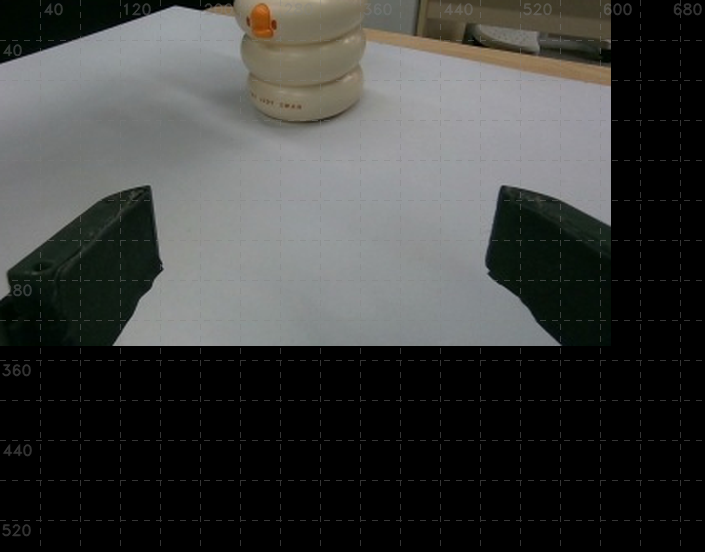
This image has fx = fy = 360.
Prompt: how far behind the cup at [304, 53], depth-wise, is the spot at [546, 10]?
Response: I'd say 925mm.

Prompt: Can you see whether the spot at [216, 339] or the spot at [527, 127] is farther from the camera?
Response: The spot at [527, 127], by depth.

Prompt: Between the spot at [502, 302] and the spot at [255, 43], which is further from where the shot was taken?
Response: the spot at [255, 43]

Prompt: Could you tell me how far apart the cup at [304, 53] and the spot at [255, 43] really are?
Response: Estimated: 38mm.

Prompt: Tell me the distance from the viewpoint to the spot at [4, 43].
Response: Maybe 669mm.

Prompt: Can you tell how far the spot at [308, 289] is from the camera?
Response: I'd say 181mm.

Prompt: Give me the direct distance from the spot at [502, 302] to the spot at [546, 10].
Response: It comes to 1353mm.

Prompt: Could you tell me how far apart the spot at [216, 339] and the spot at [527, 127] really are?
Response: Approximately 263mm.

